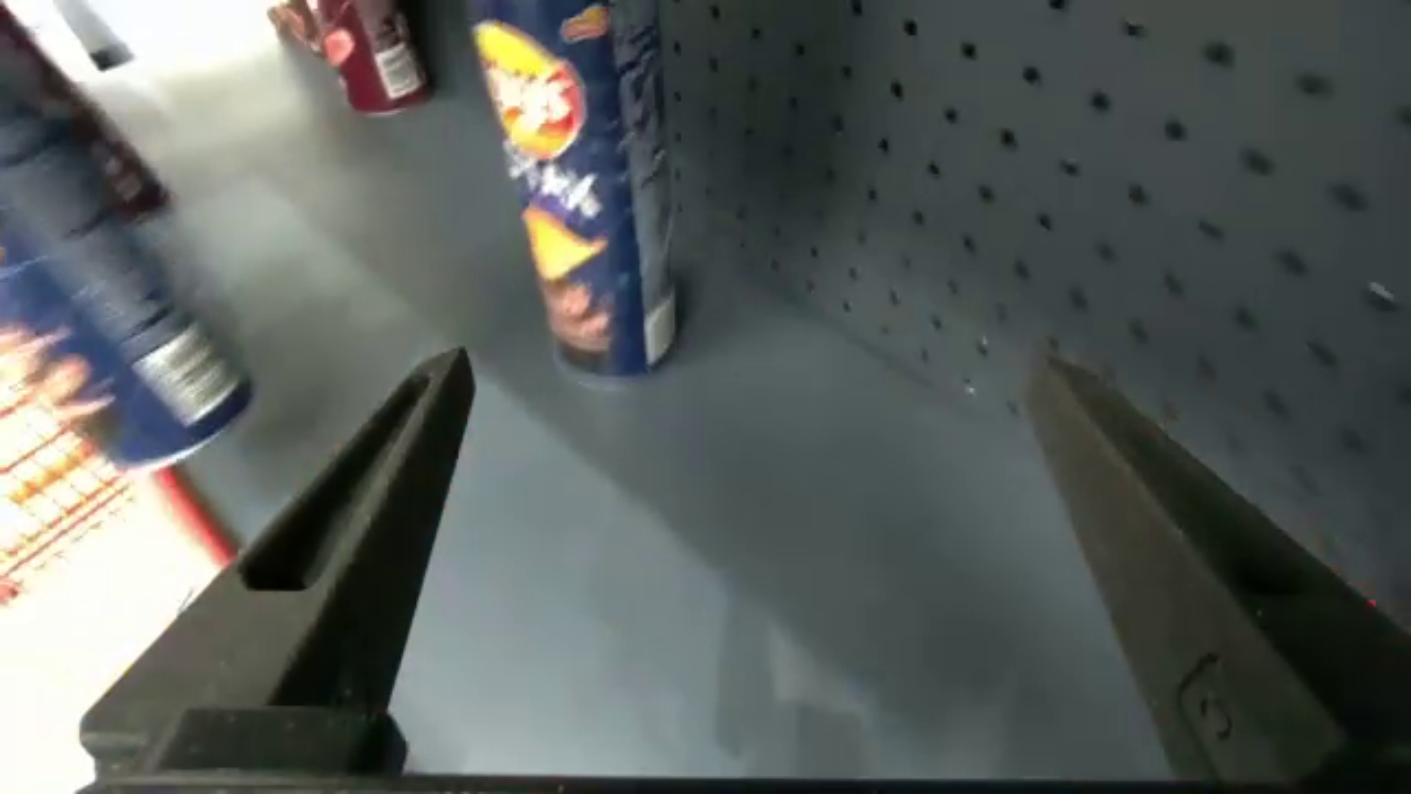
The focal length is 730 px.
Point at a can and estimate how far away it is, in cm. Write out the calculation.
Position in the image: (369, 51)
Opposite edges: (334, 64), (409, 36)
Apparent size = sqrt((409 - 334)^2 + (64 - 36)^2) = 80 px
True size ≈ 6.0 cm
Depth = focal length * true size / apparent size = 730 * 6.0 / 80 = 54.8 cm
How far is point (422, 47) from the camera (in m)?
0.567
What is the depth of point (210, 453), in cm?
37.3
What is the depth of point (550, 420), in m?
0.387
